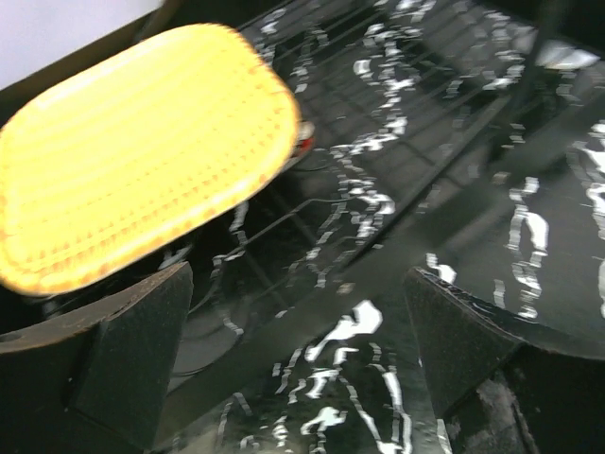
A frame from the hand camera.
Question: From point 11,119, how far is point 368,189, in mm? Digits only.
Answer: 271

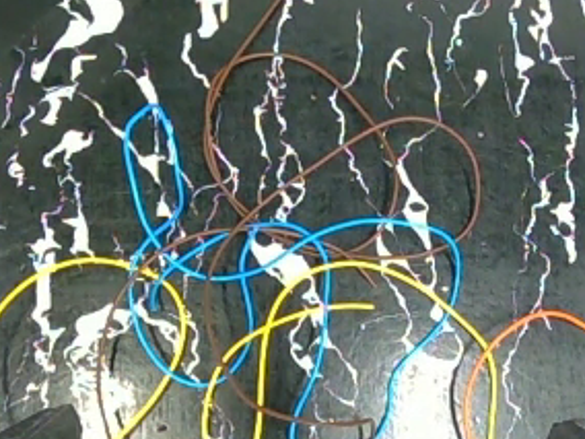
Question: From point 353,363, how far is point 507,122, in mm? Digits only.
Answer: 127

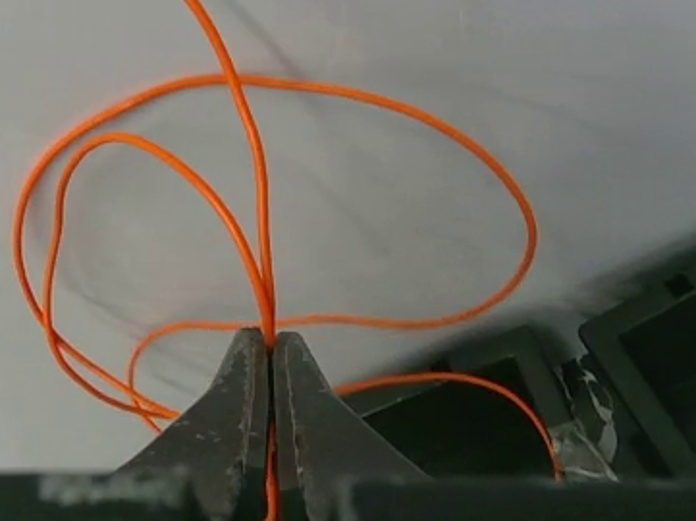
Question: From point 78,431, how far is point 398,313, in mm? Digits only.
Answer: 121

